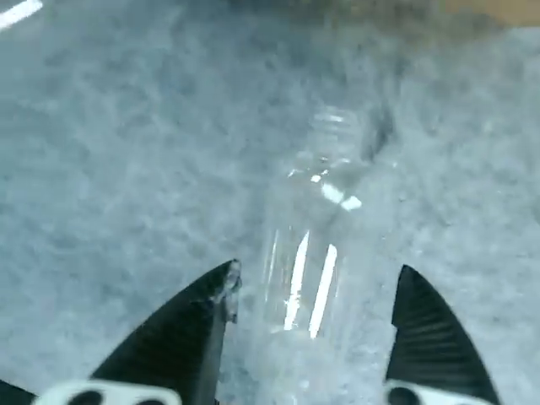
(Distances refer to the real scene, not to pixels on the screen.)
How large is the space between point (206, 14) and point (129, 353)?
11.3cm

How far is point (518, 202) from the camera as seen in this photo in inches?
6.19

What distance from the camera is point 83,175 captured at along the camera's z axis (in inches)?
6.18

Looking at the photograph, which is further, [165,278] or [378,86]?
[165,278]

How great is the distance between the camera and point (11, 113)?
0.486 feet

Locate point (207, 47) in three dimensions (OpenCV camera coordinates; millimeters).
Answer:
(-26, -57, 140)

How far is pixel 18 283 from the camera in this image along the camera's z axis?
179 millimetres

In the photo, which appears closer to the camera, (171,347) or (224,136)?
(171,347)

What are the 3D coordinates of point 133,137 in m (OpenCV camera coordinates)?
(-0.058, -0.026, 0.151)

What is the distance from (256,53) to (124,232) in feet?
0.309

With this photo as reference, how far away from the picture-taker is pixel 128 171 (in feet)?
0.515

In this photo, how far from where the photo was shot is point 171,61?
141 millimetres

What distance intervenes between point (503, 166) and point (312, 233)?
81 millimetres

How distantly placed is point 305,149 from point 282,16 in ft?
0.161

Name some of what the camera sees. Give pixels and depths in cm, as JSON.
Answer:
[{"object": "uncapped bottle", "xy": [325, 211], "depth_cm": 16.1}]

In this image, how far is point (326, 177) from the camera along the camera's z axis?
15.6 cm

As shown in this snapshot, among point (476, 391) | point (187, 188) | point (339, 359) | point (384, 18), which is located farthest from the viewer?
point (339, 359)

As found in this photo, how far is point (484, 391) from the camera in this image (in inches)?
3.07
